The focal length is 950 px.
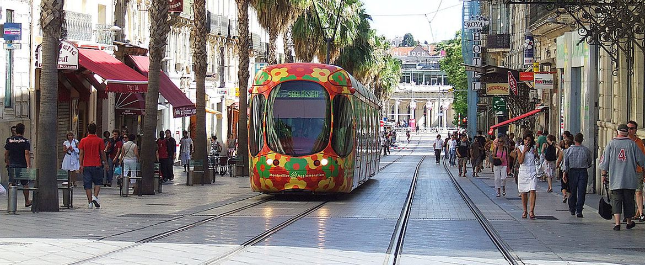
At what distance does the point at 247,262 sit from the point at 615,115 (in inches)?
601

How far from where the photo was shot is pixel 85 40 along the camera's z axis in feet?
105

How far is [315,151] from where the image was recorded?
2172 cm

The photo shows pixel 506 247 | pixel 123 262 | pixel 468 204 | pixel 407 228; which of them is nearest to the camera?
pixel 123 262

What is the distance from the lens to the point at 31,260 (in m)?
11.0

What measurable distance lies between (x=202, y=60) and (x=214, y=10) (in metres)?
22.7

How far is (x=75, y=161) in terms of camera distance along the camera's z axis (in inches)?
872

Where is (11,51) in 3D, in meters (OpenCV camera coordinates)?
(-8.80, -2.28, 26.73)

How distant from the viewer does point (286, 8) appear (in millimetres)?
38281

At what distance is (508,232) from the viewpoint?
15648mm

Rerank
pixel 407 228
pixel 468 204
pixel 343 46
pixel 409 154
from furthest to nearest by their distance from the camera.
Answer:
1. pixel 409 154
2. pixel 343 46
3. pixel 468 204
4. pixel 407 228

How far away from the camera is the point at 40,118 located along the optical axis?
18203mm

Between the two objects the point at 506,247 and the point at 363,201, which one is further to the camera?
the point at 363,201

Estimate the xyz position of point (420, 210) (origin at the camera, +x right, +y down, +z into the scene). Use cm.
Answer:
(210, 168, 2031)

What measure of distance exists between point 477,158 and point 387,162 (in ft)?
60.5

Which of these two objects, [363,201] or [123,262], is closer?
[123,262]

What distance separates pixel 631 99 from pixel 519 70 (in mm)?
23184

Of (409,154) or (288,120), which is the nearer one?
(288,120)

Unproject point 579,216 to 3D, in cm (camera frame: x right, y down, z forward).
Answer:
(501, 164, 1842)

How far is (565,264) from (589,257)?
0.86m

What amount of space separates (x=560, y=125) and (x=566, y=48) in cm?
352

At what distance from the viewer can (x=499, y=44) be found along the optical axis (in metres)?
56.2

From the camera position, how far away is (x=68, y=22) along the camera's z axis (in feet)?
101
